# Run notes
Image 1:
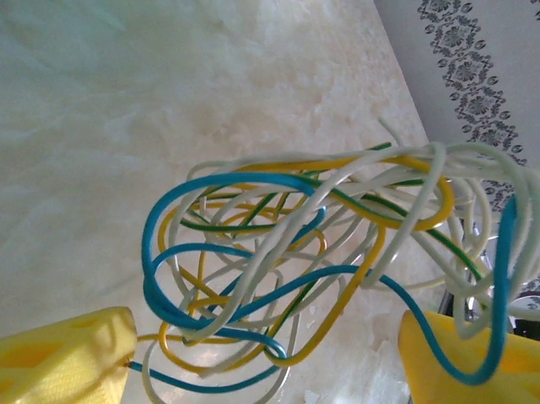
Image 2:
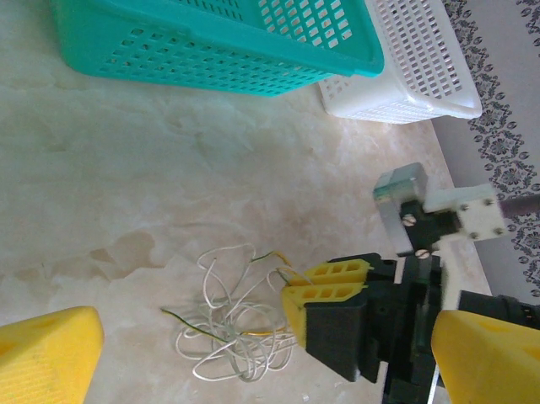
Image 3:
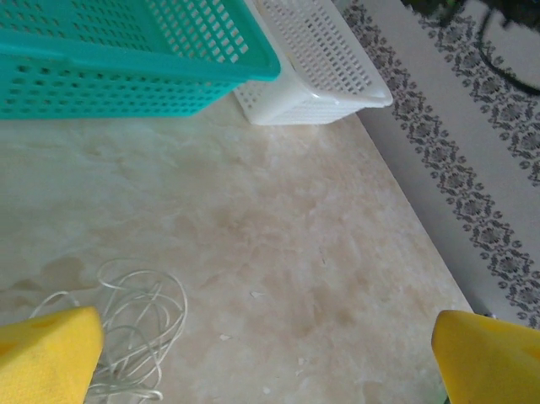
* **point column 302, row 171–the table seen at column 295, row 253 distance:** 133 mm
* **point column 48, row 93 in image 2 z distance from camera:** 205 mm
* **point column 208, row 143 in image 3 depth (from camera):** 361 mm
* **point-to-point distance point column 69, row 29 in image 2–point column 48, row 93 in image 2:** 49 mm
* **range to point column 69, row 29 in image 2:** 176 mm
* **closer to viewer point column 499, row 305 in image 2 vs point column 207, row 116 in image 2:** point column 499, row 305 in image 2
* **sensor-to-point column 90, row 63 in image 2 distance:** 204 mm
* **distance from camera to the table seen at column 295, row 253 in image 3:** 363 mm
